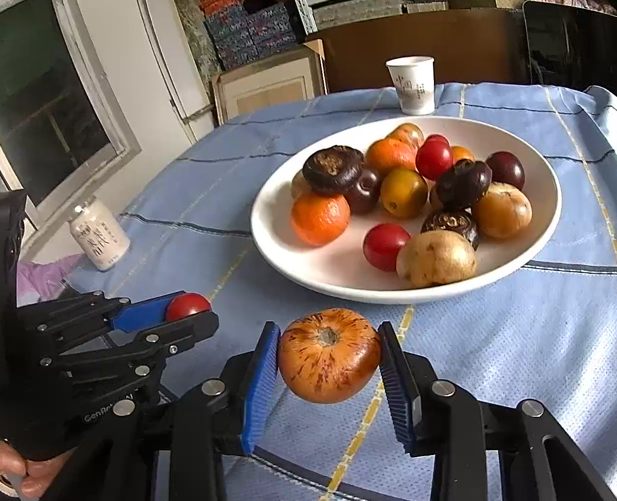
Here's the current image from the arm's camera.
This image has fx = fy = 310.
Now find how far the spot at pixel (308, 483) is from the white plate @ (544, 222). 8 inches
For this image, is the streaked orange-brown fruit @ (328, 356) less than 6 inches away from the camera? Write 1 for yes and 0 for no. 1
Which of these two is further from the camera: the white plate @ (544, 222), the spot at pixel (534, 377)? the white plate @ (544, 222)
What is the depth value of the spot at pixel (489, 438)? 2 inches
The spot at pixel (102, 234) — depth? 13 inches
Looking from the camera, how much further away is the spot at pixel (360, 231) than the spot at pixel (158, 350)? 4 inches
